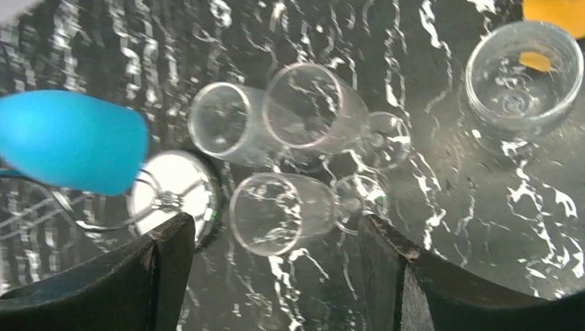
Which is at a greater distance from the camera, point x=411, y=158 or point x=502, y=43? point x=411, y=158
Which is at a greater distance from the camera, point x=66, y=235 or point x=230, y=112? point x=66, y=235
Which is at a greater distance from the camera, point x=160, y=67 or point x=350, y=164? point x=160, y=67
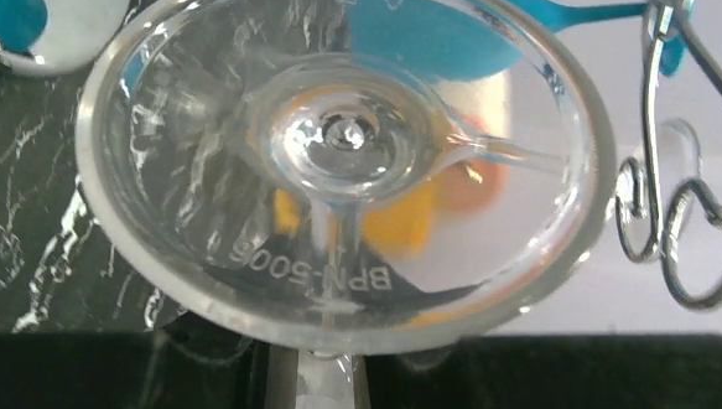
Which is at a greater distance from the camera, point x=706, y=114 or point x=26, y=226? point x=706, y=114
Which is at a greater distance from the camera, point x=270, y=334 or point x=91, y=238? point x=91, y=238
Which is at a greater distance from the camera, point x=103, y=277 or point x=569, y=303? point x=569, y=303
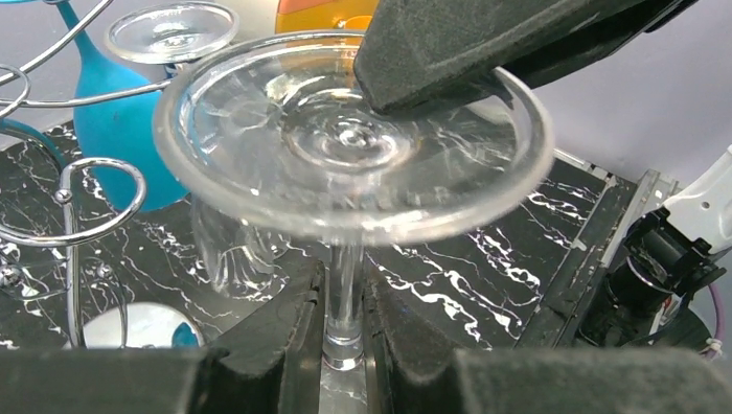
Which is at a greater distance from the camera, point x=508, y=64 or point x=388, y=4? point x=508, y=64
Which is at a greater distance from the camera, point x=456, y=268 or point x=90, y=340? point x=456, y=268
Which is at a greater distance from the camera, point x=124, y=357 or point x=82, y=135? point x=82, y=135
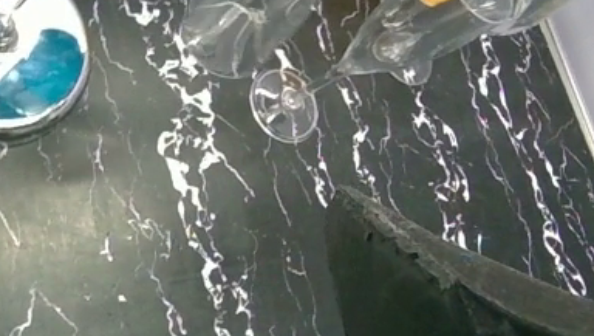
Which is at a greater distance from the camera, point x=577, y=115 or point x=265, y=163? point x=577, y=115
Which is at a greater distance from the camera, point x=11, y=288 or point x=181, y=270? point x=181, y=270
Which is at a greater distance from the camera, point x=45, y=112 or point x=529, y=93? point x=529, y=93
